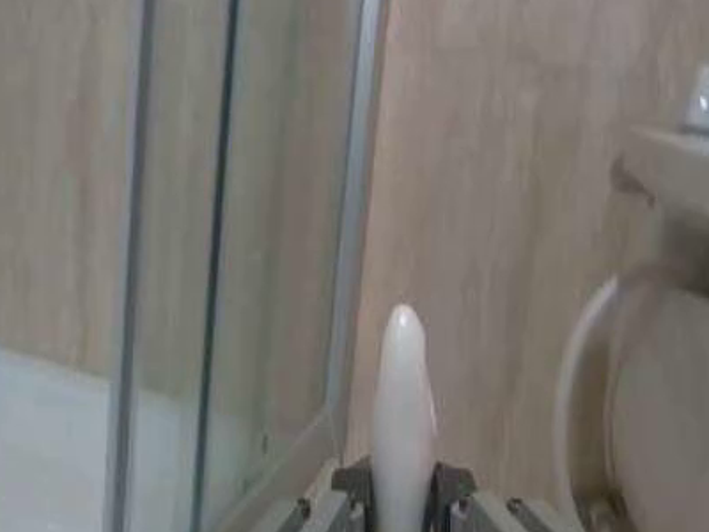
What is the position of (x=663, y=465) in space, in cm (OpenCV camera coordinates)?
(27.9, 13.5, 49.2)

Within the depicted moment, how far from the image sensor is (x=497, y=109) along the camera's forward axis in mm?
784

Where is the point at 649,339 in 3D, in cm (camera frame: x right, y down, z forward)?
(29.3, 5.5, 54.8)

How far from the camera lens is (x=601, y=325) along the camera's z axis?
576 millimetres

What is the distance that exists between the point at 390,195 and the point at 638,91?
34.6 cm

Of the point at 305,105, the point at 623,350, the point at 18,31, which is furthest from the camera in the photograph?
the point at 18,31

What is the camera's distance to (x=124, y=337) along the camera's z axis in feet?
1.485

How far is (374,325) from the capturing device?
2.724ft

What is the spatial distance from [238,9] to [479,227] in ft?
1.339

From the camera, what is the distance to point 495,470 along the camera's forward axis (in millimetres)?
789

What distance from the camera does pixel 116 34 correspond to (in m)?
0.929

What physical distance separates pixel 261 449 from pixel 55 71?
608mm

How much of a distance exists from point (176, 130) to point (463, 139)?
1.452ft

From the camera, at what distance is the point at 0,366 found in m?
0.981

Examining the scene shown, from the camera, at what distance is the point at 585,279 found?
2.489ft

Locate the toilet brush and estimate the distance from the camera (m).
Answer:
(399,414), 0.176 m

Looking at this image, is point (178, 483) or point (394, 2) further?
point (394, 2)

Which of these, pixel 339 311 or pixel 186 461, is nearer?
pixel 186 461
